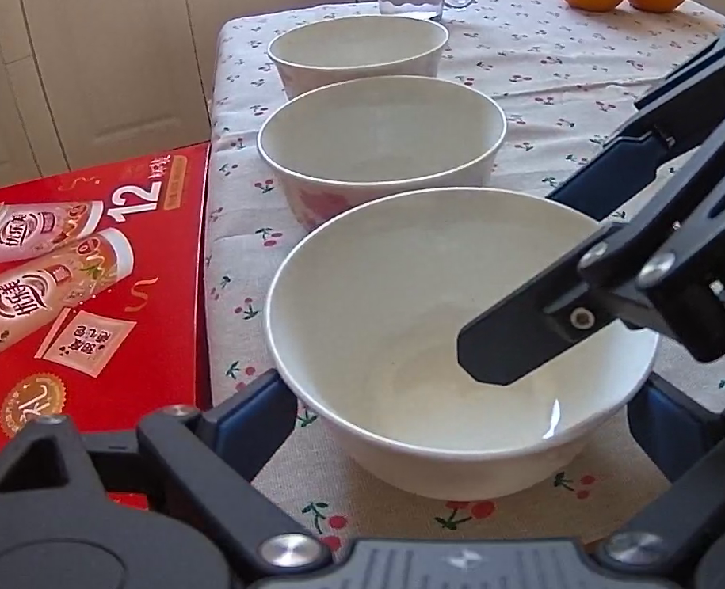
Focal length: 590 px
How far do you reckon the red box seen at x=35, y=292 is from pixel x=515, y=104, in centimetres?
The distance is about 32.8 cm.
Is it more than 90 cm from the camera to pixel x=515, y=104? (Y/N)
N.
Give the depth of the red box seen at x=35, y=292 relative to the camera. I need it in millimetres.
311 mm.
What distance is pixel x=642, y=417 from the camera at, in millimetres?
Around 123 mm.
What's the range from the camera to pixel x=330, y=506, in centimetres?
Maybe 17.5 cm.
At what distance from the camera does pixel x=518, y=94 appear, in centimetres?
38.1 cm from the camera.
